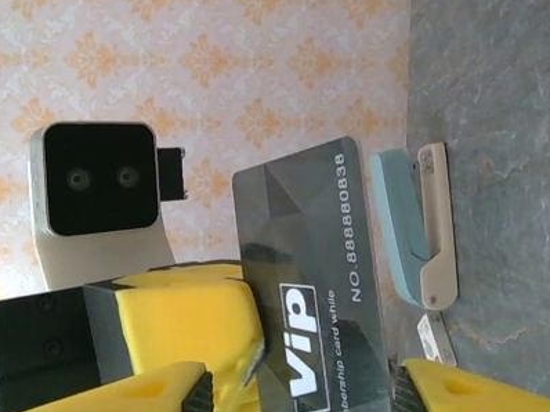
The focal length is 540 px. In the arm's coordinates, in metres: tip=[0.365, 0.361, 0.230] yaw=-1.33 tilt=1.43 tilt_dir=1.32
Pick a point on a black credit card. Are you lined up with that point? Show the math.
Black credit card: pixel (317, 268)
Going straight down, the gripper lands: right of the image
Gap right in the image ≈ -0.018 m
Gap up in the image ≈ 0.018 m
Image right, in the arm's axes = (cos(yaw), sin(yaw)) = (cos(-1.33), sin(-1.33)) = (0.238, -0.971)
Image up, in the arm's axes = (-sin(yaw), cos(yaw)) = (0.971, 0.238)
Move = gap right · image right + gap up · image up = -0.018 · (0.238, -0.971) + 0.018 · (0.971, 0.238) = (0.013, 0.022) m
New position = tip + move = (0.365, 0.361) + (0.013, 0.022) = (0.378, 0.383) m
Distance to move = √(0.013² + 0.022²) = 0.026 m
Lined up (within 0.02 m)? 0.026 ≥ 0.02, so no
